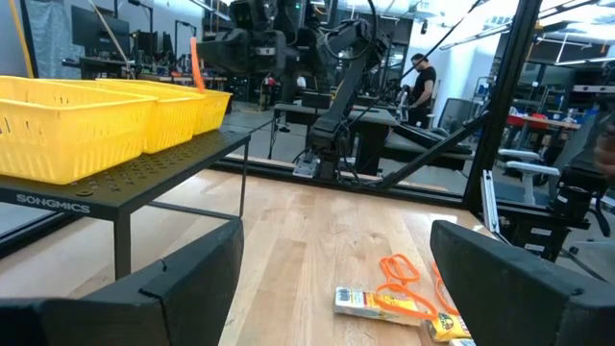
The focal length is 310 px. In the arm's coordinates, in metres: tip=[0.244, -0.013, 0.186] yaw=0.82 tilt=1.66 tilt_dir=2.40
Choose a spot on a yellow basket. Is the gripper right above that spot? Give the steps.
Yellow basket: at (71, 128)
Where the gripper would land: below the picture
Error right in the picture ~ -0.167 m
Error up in the picture ~ 0.100 m
Picture right, in the arm's axes = (cos(yaw), sin(yaw)) = (cos(0.82), sin(0.82)) = (0.682, 0.731)
Picture up, in the arm's axes = (-sin(yaw), cos(yaw)) = (-0.731, 0.682)
Move = error right * picture right + error up * picture up = -0.167 * (0.682, 0.731) + 0.100 * (-0.731, 0.682) = (-0.187, -0.054) m
Goal = tip + move = (0.244, -0.013) + (-0.187, -0.054) = (0.057, -0.067) m
Distance to move = sqrt((-0.187)**2 + (-0.054)**2) = 0.195 m
Lined up (within 0.02 m)? 0.195 >= 0.02, so no
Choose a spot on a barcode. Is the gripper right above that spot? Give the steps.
Barcode: at (342, 292)
Where the gripper would land: below the picture
Error right in the picture ~ 0.053 m
Error up in the picture ~ 0.213 m
Picture right, in the arm's axes = (cos(yaw), sin(yaw)) = (cos(0.82), sin(0.82)) = (0.682, 0.731)
Picture up, in the arm's axes = (-sin(yaw), cos(yaw)) = (-0.731, 0.682)
Move = error right * picture right + error up * picture up = 0.053 * (0.682, 0.731) + 0.213 * (-0.731, 0.682) = (-0.120, 0.184) m
Goal = tip + move = (0.244, -0.013) + (-0.120, 0.184) = (0.124, 0.171) m
Distance to move = sqrt((-0.120)**2 + 0.184**2) = 0.220 m
Lined up (within 0.02 m)? 0.220 >= 0.02, so no
